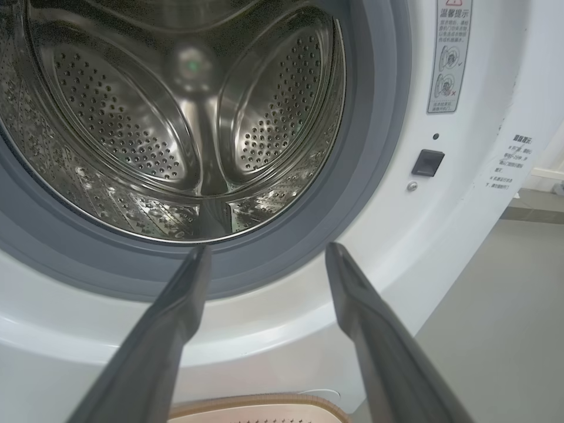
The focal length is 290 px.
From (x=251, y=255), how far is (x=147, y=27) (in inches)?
16.40

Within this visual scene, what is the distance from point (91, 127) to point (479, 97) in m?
0.596

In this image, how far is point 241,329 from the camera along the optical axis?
0.317 m

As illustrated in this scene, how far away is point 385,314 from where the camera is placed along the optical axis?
0.230 feet

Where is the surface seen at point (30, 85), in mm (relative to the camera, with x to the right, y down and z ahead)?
(-405, -205, 438)

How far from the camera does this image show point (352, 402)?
446 millimetres

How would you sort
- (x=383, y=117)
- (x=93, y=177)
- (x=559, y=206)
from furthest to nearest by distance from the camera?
(x=559, y=206), (x=93, y=177), (x=383, y=117)

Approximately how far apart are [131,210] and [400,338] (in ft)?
1.819

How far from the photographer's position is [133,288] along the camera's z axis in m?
0.256

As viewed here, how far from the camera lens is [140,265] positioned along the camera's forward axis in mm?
277

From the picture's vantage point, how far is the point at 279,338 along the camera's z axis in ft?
1.045

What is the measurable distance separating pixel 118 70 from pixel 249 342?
0.491m

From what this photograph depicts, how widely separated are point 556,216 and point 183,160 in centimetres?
193.6

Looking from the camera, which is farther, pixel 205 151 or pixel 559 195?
pixel 559 195

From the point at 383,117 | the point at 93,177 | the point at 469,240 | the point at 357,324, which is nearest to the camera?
the point at 357,324

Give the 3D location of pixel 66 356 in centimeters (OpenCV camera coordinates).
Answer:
(-21.4, 14.4, 26.1)

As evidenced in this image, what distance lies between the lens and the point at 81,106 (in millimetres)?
502

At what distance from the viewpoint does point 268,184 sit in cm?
61.5

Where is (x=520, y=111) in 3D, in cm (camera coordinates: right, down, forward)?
(18.2, -7.7, 22.3)

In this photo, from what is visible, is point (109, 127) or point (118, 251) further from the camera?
point (109, 127)

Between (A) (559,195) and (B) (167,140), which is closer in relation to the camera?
(B) (167,140)

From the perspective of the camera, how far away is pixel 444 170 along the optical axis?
0.258m

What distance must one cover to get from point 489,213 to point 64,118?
0.662 meters
